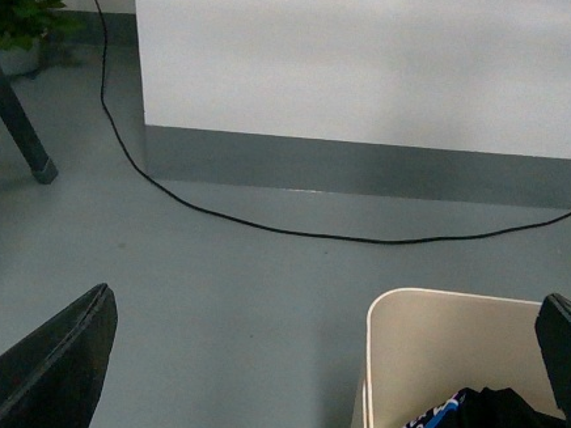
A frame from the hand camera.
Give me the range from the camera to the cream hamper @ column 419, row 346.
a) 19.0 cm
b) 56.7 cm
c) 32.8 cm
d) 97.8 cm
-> b
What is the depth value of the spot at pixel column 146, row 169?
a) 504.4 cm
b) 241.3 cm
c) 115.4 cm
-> c
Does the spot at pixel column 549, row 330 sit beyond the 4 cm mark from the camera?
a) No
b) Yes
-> b
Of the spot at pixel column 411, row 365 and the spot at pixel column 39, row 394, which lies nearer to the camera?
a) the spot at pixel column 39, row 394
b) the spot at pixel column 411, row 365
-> a
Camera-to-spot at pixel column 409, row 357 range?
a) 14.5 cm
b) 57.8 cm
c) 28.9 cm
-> b
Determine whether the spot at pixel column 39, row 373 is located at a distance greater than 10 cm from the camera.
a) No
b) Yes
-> a
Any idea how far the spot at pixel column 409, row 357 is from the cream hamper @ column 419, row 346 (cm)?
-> 2.1 cm.
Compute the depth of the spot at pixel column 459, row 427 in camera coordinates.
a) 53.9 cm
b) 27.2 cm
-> a
